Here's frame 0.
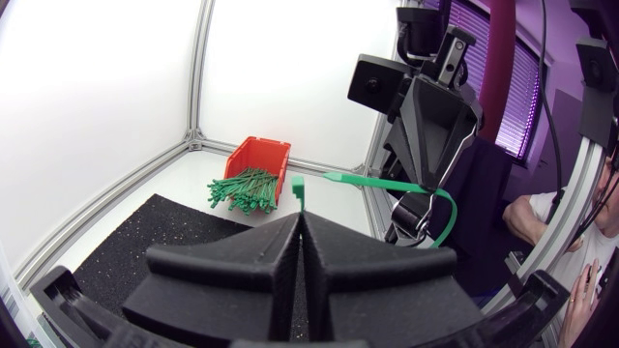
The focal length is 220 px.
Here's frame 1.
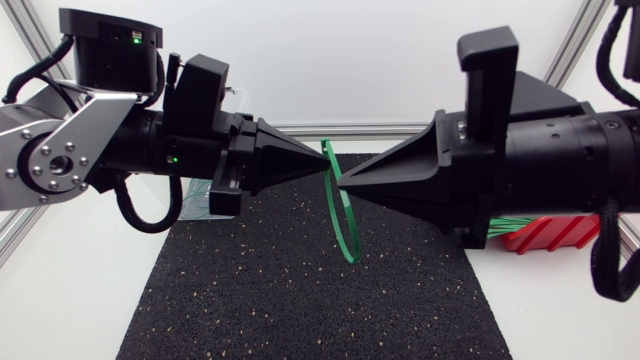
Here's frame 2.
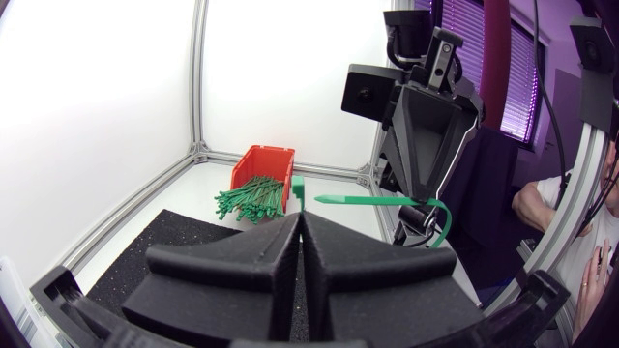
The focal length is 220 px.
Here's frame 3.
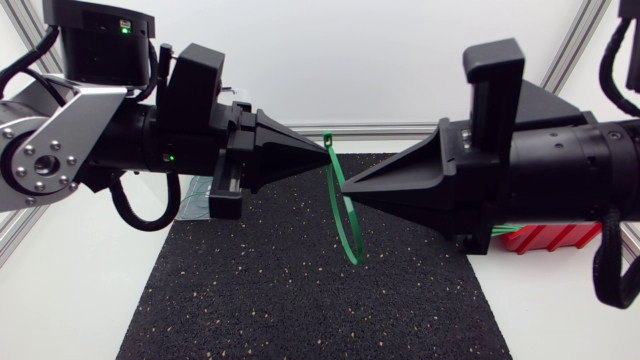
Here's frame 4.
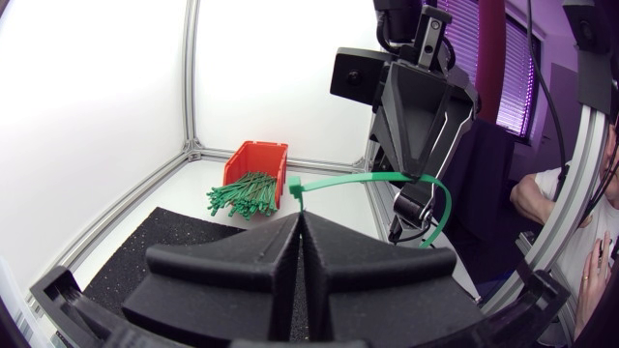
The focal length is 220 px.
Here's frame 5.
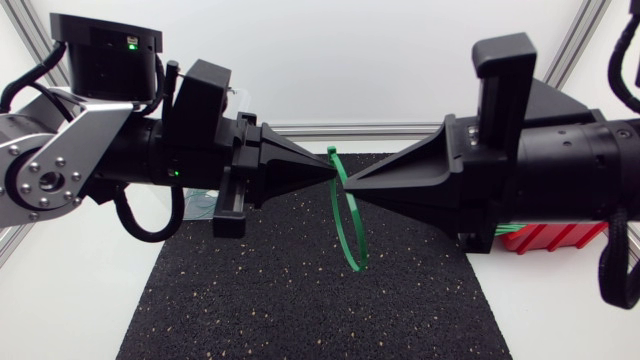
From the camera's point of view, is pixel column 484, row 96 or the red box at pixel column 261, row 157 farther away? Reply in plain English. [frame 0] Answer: Pixel column 484, row 96 sits farther back.
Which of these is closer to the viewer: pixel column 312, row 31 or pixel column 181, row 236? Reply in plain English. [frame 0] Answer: Pixel column 181, row 236, by the look of it.
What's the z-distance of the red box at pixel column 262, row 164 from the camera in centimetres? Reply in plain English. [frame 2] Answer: Estimated at 72.4 centimetres.
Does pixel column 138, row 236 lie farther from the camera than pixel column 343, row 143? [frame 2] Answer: no
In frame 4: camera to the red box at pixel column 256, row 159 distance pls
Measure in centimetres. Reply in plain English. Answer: Somewhere near 71.1 centimetres.
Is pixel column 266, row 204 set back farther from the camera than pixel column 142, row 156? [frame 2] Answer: no
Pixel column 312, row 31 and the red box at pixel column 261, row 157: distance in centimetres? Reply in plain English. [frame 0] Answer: 46.4 centimetres
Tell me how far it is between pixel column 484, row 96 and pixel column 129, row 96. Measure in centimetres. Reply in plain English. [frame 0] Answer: Looks like 275.7 centimetres.
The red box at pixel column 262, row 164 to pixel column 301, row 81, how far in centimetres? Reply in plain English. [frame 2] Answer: Close to 31.4 centimetres.
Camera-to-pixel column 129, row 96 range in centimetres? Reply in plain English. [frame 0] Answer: Somewhere near 45.2 centimetres.
